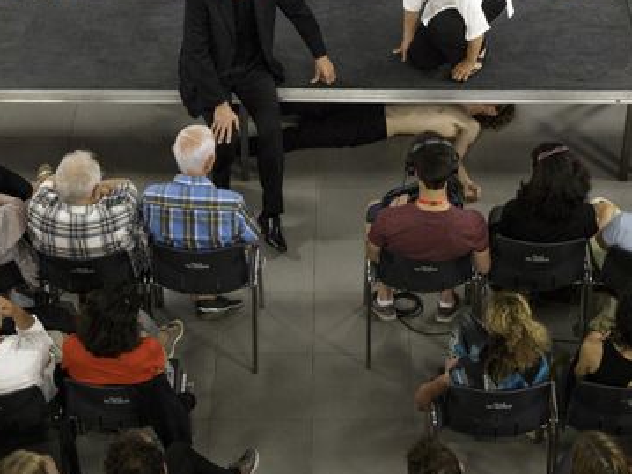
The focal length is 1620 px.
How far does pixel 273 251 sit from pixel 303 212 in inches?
12.3

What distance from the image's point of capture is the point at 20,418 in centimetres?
563

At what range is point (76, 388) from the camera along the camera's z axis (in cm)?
556

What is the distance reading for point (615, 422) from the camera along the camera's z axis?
18.6ft

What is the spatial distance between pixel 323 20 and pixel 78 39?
1.16 metres

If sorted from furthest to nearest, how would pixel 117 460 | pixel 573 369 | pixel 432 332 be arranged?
1. pixel 432 332
2. pixel 573 369
3. pixel 117 460

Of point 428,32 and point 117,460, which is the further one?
point 428,32

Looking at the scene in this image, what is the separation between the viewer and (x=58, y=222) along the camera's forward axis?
6111mm

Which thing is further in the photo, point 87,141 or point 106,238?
point 87,141

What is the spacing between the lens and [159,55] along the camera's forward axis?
24.4 feet

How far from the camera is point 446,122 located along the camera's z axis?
7.46 m

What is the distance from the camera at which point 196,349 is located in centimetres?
671

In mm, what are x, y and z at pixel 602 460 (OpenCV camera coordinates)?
(848, 660, 4841)

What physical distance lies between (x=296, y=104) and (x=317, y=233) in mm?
664

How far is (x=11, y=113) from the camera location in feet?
26.8

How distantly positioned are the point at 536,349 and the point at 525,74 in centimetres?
203

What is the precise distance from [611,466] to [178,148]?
2176 millimetres

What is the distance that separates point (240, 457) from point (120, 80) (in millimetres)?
1989

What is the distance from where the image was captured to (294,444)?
6252 mm

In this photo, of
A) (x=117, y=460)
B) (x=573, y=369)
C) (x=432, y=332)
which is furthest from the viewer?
(x=432, y=332)

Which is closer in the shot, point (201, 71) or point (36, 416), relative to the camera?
point (36, 416)

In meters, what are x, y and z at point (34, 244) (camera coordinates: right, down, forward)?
(-1.08, 0.03, 6.23)

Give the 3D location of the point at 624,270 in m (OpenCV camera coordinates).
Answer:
(1.17, 0.13, 6.20)
